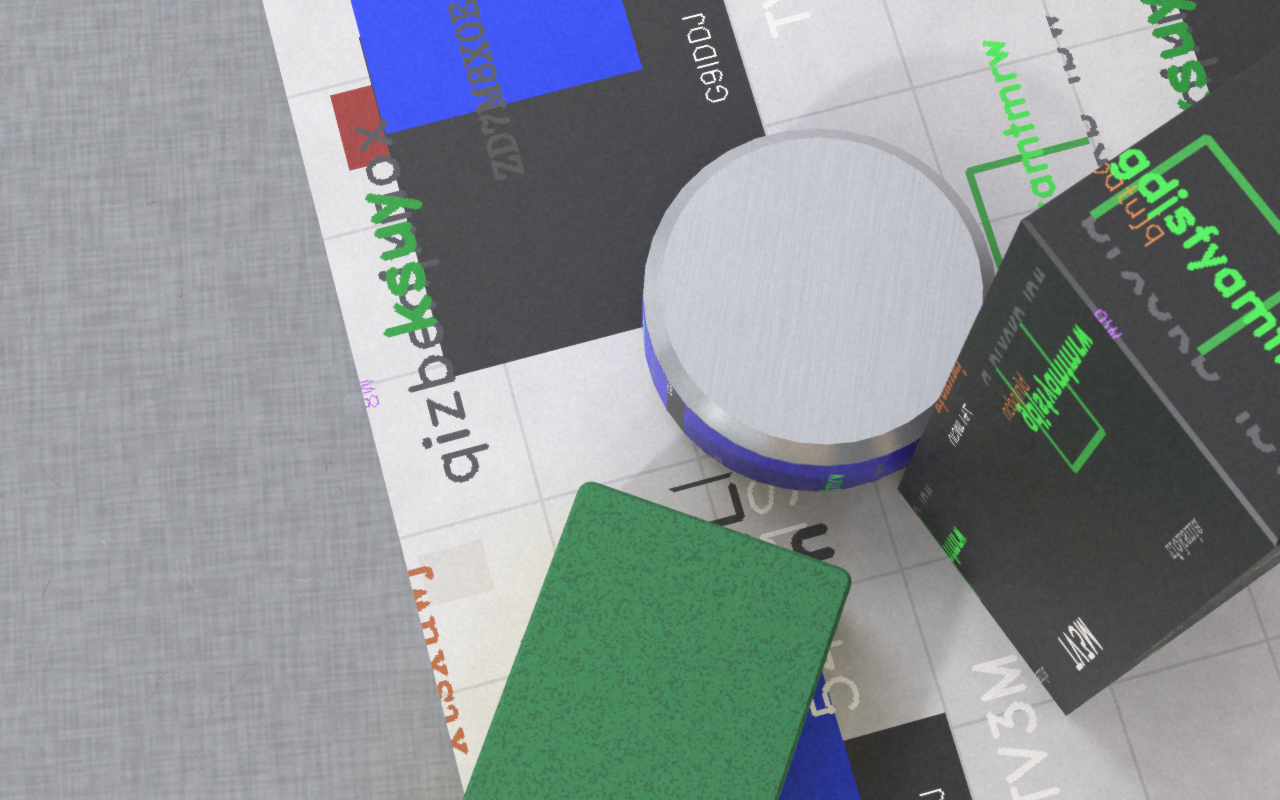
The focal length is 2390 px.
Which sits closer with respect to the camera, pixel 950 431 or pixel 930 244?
pixel 950 431

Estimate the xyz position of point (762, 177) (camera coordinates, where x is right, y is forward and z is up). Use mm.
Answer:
(30, 576, 54)

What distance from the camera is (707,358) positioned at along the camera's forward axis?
1.850 ft

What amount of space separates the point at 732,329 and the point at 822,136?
0.054 metres

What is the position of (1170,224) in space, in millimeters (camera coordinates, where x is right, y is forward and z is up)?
(90, 403, 30)

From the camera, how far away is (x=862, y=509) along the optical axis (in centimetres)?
59.0

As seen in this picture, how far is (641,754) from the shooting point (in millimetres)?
536

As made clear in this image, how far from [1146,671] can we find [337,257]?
22.6cm

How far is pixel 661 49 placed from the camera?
623 millimetres

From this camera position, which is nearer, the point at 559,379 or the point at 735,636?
the point at 735,636

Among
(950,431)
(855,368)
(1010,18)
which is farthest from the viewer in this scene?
(1010,18)

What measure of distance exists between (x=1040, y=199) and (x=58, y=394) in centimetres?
25.4

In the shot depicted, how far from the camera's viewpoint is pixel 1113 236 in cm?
40.2

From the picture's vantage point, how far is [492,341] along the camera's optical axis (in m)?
0.601

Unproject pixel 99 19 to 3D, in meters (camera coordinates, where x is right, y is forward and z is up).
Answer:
(-0.142, 0.626, 0.100)

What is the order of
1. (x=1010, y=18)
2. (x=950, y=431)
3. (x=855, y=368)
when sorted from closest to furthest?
1. (x=950, y=431)
2. (x=855, y=368)
3. (x=1010, y=18)

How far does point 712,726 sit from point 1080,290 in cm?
17.6

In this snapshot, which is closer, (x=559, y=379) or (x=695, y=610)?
(x=695, y=610)

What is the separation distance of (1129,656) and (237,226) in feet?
0.832

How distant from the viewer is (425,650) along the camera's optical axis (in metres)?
0.581

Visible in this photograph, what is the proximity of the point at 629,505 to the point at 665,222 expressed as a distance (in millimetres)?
72

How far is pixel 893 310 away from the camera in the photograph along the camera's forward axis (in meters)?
0.567

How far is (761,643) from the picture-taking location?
54.3 centimetres
